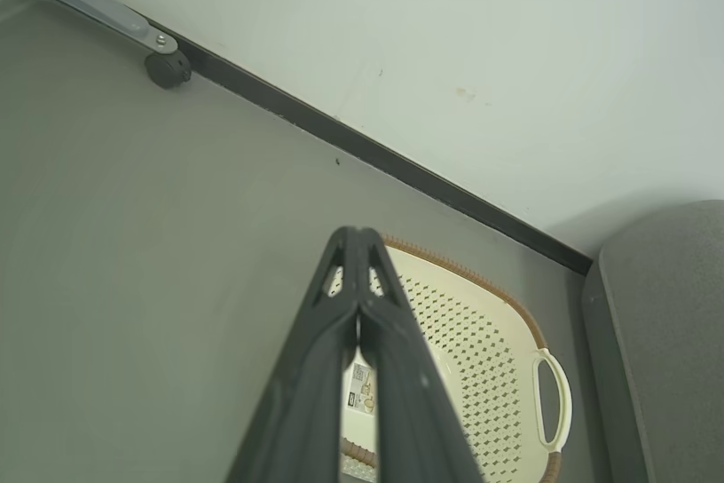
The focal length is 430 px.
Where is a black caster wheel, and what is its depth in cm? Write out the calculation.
Position in the image: (167, 66)
Endpoints: (147, 72), (190, 67)
Apparent span = √((190 − 147)² + (72 − 67)²) = 43 px
Actual span ≈ 6.7 cm
Distance from the camera = focal length × actual span / apparent span = 430 × 6.7 / 43 = 67.0 cm
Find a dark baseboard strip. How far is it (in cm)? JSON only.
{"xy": [214, 67], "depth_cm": 72.0}
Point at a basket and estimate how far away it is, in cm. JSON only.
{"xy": [482, 334], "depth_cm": 58.6}
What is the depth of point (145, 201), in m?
0.561
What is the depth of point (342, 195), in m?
0.732
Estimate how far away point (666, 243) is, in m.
0.661
